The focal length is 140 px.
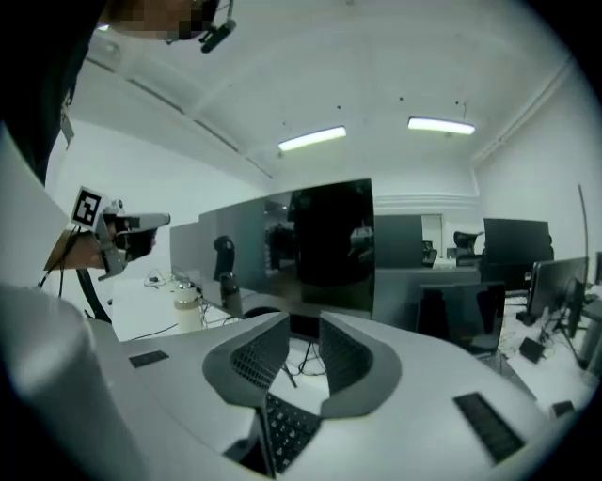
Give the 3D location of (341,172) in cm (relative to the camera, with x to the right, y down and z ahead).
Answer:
(96.9, -171.0, 332.5)

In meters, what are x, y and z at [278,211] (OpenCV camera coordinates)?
(-0.059, -0.067, 0.333)

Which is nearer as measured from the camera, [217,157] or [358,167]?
[217,157]

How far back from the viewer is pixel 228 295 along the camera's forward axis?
0.43 meters

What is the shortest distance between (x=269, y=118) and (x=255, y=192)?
176.6cm

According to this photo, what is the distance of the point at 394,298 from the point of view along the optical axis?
1.318ft

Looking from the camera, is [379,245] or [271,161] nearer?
[379,245]

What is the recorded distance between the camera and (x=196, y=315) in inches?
14.86

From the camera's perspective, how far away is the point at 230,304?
43.0 cm

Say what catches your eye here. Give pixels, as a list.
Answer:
- keyboard [285,432]

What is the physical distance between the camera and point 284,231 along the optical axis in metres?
0.33

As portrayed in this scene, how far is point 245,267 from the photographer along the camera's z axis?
0.39m

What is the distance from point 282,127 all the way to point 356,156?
6.138 feet

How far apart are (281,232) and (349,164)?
3.63 metres

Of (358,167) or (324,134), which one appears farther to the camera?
(358,167)

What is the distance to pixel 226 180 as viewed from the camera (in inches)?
104.49

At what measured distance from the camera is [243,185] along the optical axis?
10.122 ft

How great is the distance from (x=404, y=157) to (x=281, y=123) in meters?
2.86
